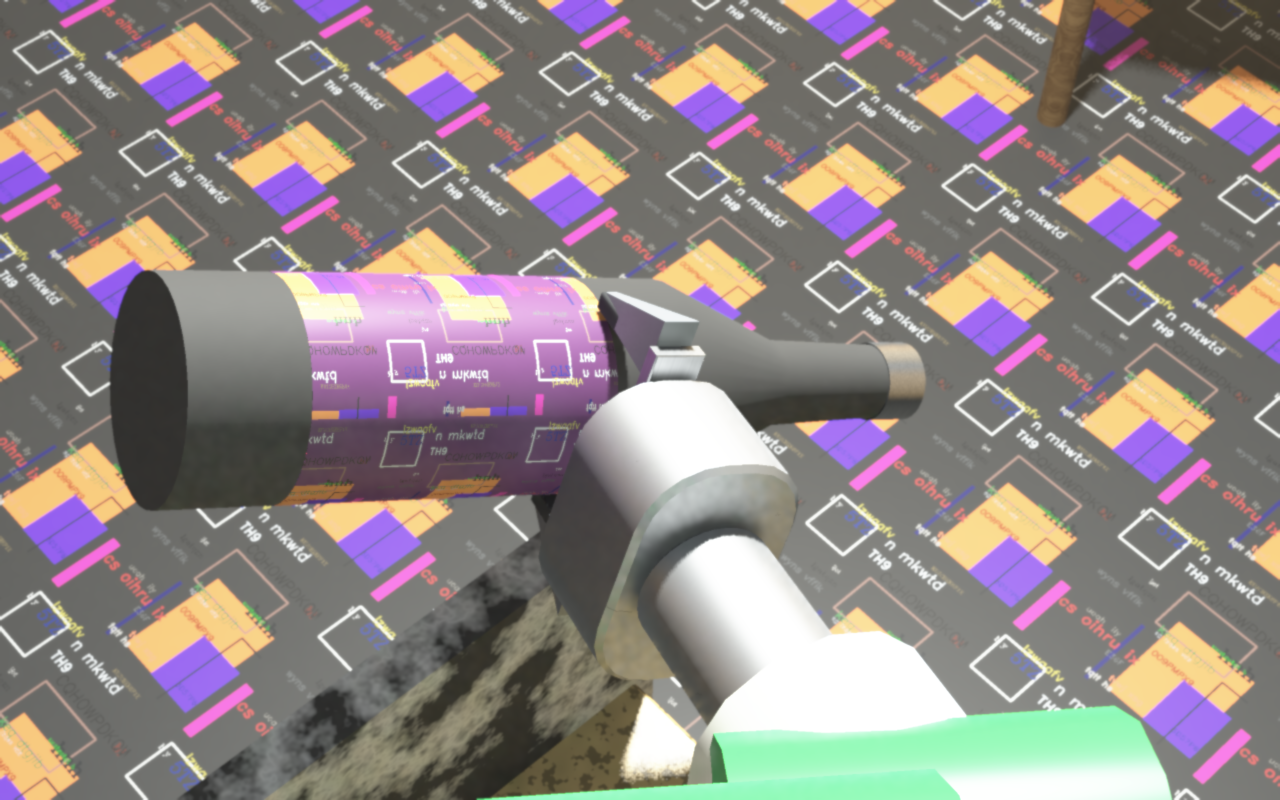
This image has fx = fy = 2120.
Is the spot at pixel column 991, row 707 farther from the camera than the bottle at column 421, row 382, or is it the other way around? The spot at pixel column 991, row 707.
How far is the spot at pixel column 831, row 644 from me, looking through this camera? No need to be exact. 597 mm.
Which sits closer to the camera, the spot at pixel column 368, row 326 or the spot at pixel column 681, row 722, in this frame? The spot at pixel column 368, row 326.
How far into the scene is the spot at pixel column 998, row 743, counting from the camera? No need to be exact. 559 mm.
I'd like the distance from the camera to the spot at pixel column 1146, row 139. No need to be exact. 1999 mm.
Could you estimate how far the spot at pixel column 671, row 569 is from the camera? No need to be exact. 650 mm.
